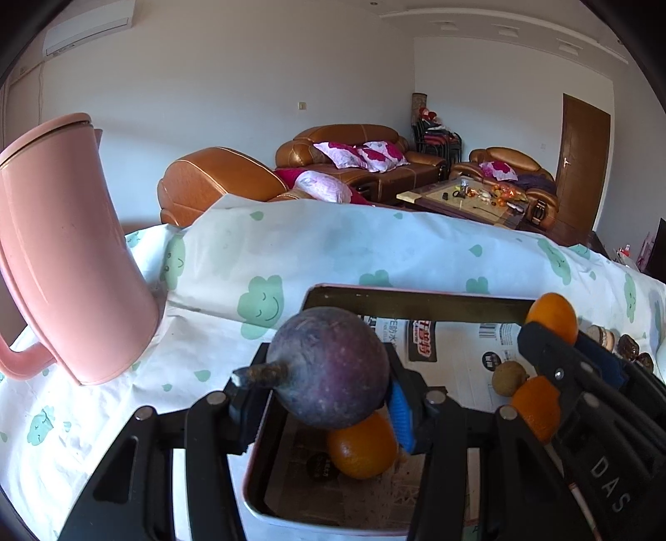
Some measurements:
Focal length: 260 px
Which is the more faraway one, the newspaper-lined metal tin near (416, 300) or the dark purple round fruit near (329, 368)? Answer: the newspaper-lined metal tin
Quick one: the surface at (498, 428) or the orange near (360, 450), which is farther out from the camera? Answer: the orange near (360, 450)
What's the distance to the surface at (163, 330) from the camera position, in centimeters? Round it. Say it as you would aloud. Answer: twenty centimetres
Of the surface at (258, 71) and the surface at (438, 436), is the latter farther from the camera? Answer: no
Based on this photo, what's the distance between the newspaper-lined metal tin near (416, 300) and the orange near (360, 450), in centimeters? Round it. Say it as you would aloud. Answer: eleven centimetres
